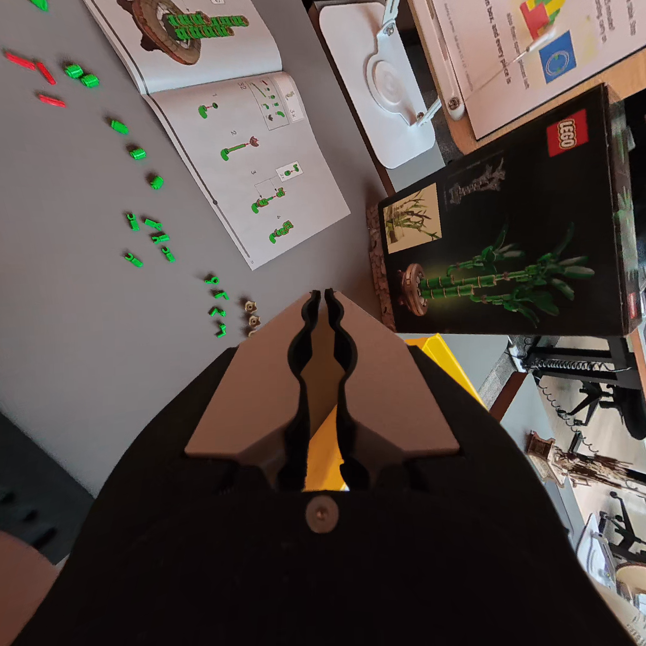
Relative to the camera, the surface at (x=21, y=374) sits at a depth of 9.0 in.
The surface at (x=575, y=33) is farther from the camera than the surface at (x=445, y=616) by 8.3 in.
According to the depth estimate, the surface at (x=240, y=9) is 12.5 in from the camera.
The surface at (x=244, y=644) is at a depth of 1.5 in.
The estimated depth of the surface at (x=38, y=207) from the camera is 9.2 in.
